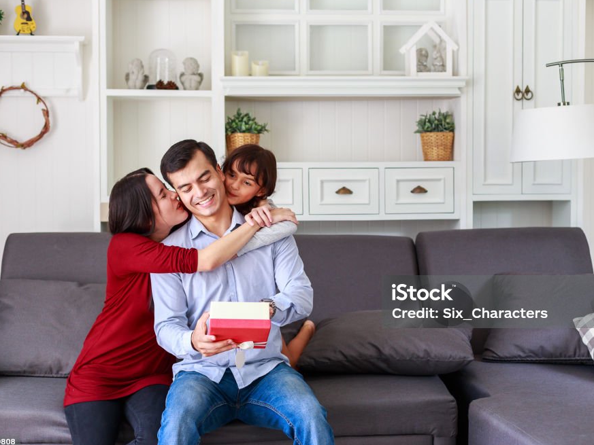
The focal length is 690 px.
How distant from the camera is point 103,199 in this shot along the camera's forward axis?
3116mm

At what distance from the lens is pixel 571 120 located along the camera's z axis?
2691mm

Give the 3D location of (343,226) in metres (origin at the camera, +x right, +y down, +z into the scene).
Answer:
(0.24, 0.02, 3.52)

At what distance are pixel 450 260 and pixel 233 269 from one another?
3.60ft

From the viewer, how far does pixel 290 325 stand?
8.18ft

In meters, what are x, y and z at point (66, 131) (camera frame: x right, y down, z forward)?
(-1.11, -0.44, 3.37)

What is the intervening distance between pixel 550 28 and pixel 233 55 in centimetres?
149

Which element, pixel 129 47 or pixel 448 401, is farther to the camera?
pixel 129 47

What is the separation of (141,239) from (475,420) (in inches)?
43.5

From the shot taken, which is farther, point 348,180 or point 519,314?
point 348,180

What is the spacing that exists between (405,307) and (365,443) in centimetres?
63

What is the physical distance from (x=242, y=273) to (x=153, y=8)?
194cm

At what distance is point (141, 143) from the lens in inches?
134

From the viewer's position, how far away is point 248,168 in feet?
6.51

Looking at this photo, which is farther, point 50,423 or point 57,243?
point 57,243

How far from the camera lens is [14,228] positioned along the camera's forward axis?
3.40 m

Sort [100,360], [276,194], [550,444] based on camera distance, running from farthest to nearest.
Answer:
[276,194], [100,360], [550,444]

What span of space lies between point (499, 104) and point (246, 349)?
1.98m

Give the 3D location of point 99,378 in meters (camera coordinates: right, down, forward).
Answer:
(-0.56, 0.44, 1.97)

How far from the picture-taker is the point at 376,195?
10.5ft

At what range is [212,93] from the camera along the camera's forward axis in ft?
10.4

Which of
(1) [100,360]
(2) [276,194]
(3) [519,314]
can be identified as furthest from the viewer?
(2) [276,194]

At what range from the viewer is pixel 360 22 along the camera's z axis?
3.34m
